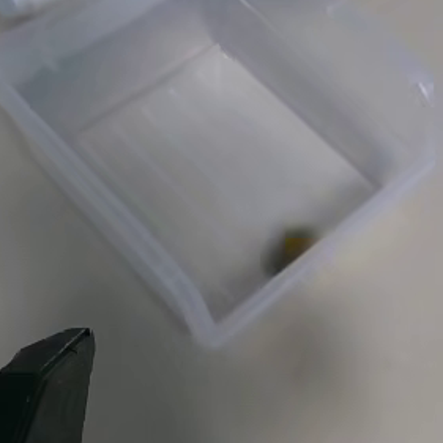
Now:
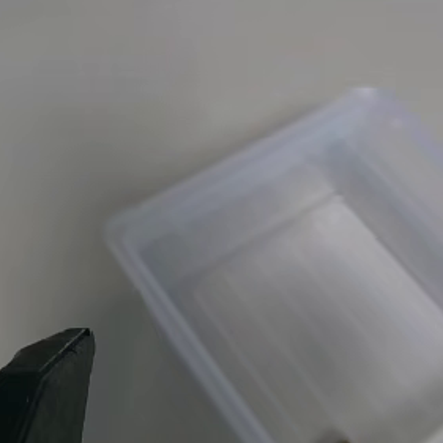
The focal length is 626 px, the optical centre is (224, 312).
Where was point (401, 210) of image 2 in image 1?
[277, 48]
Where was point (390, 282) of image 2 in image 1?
[273, 120]
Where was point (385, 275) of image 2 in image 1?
[269, 113]
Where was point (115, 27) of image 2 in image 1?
out of view
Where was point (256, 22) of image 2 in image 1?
out of view
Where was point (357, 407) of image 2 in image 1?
[248, 232]
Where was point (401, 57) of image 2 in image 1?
out of view
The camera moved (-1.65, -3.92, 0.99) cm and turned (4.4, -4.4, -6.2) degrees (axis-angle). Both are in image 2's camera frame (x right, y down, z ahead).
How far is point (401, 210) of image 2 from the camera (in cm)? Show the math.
Match in image 1: (277, 48)
Lens distortion: small
Corrected for the turn = (277, 48) rotated by (-4.4, 4.4, 6.2) degrees = (349, 110)
Shift in y = 110 − 210 = -100 px
Pixels from centre = 110 − 312 = -202 px
Depth = (focal length × move down − pixels from centre × move ahead) / shift = (626 × (-3.92) − (-202) × 0.99) / (-100) = (-2453.92 − (-199.98)) / (-100) = -2253.94 / (-100) = 22.5 cm
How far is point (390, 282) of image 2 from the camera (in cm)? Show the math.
Match in image 1: (273, 120)
Lens distortion: small
Corrected for the turn = (273, 120) rotated by (-4.4, 4.4, 6.2) degrees = (338, 179)
Shift in y = 179 − 282 = -103 px
Pixels from centre = 179 − 312 = -133 px
Depth = (focal length × move down − pixels from centre × move ahead) / shift = (626 × (-3.92) − (-133) × 0.99) / (-103) = (-2453.92 − (-131.67)) / (-103) = -2322.25 / (-103) = 22.5 cm
